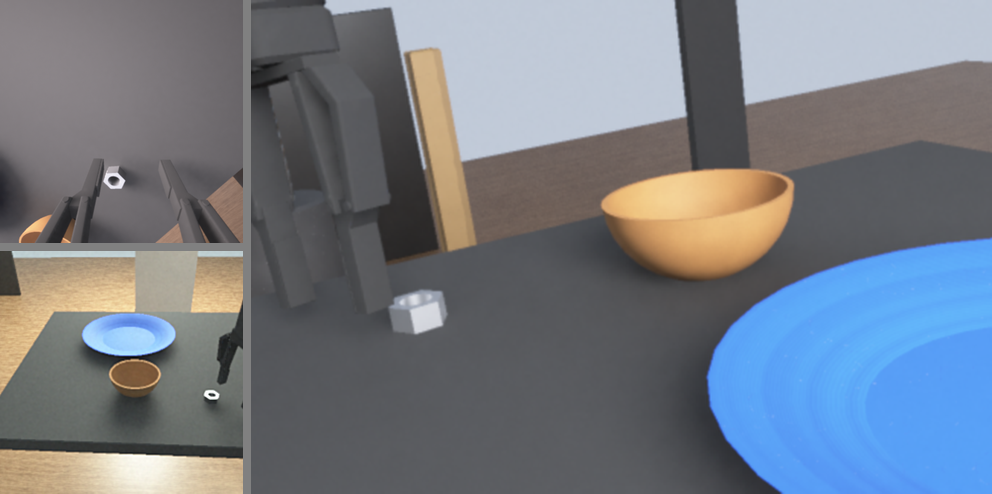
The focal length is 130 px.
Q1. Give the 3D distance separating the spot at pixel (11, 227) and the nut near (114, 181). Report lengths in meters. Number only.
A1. 0.273

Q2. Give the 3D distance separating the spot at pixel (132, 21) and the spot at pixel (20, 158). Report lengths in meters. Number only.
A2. 0.234

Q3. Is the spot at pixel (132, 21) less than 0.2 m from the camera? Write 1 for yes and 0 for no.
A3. 1

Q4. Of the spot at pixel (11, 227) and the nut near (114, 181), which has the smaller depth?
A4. nut near (114, 181)

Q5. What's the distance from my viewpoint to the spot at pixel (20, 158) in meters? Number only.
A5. 0.204

